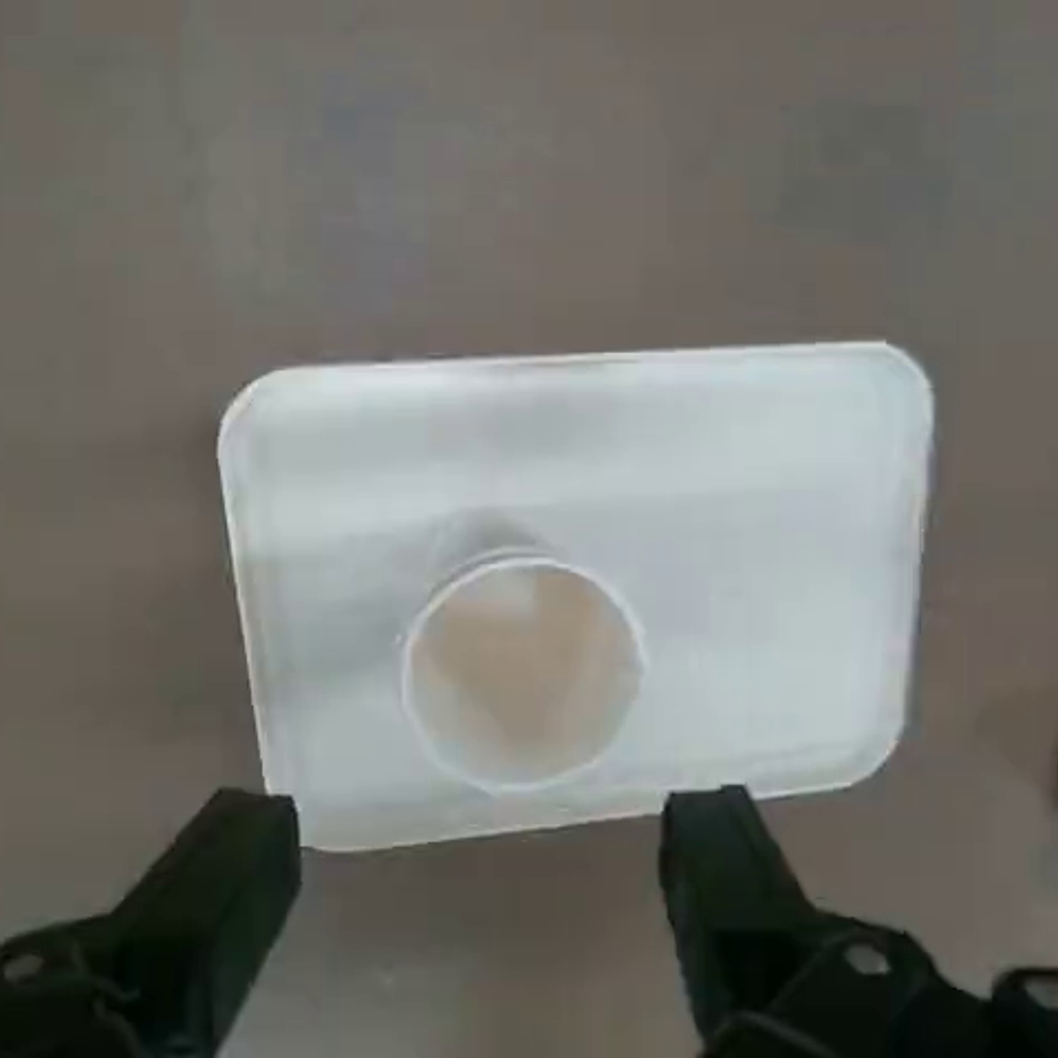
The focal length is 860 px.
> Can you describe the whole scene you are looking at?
A white rectangular object with rounded corners, like a tray or lid, lies on a plain brownish-grey surface. A round white-rimmed object with a tan patch inside sits on it, left of centre. The two dark fingers of my gripper reach in from the bottom of the view, one on each side.
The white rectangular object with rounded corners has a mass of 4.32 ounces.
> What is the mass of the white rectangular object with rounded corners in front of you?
4.32 ounces
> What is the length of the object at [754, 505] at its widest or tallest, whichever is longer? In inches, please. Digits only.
12.3
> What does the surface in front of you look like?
A plain, blurry brownish-grey surface.
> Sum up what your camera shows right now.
My open dark gripper fingers are near a white rounded rectangle that has a round, white-rimmed object with a tan middle on it.
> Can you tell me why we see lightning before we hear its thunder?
Light travels through air far faster than sound does, so the flash reaches us first.
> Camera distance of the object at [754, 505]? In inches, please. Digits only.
15.1
